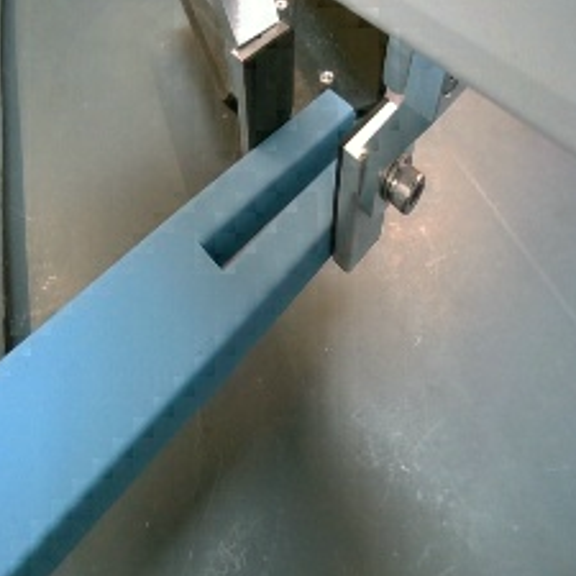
Q1. Would the spot at [293, 262] be more than 7 cm from the camera in this shot? (Y/N)
A1. Y

Q2. Would the spot at [37, 262] be more than 47 cm from the camera in this shot? (Y/N)
A2. N

Q3. Would the spot at [462, 421] be more than 9 cm from the camera in this shot? (Y/N)
A3. Y

Q4. Would the spot at [124, 421] be more than 7 cm from the camera in this shot? (Y/N)
A4. Y

Q5. Would the spot at [344, 400] be more than 12 cm from the camera in this shot? (Y/N)
A5. Y

Q6. Would the spot at [531, 410] be more than 40 cm from the camera in this shot? (Y/N)
A6. N

Q7. Taking depth into account, what's the distance between the spot at [344, 400] and the spot at [124, 421] (cm)? Reply in plain English.
A7. About 9.7 cm, straight-line.

